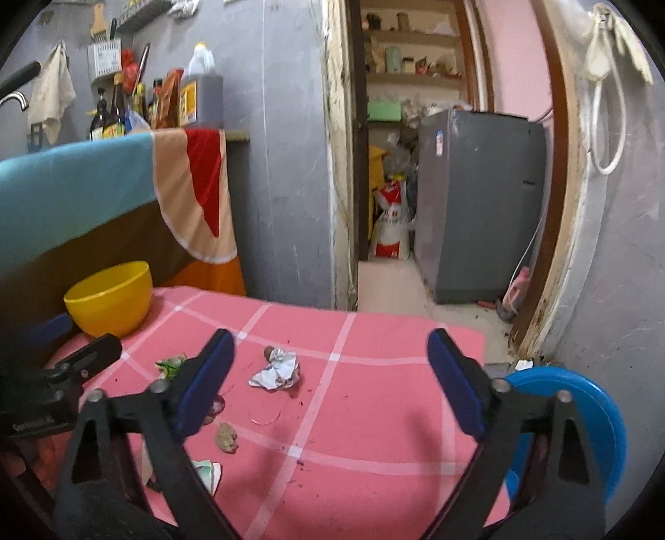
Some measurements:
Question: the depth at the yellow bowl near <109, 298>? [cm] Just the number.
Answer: 19.5

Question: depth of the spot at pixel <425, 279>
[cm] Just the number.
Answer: 121.8

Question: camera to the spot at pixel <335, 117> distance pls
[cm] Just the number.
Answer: 52.7

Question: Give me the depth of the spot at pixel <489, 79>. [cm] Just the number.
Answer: 107.0

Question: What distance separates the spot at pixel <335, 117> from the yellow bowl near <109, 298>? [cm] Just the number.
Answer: 56.3

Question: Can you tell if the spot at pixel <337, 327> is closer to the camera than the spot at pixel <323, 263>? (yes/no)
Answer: yes

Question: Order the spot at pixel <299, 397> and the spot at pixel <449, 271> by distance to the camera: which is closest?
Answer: spot at pixel <299, 397>

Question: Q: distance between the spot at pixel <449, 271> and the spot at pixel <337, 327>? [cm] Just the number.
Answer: 88.3

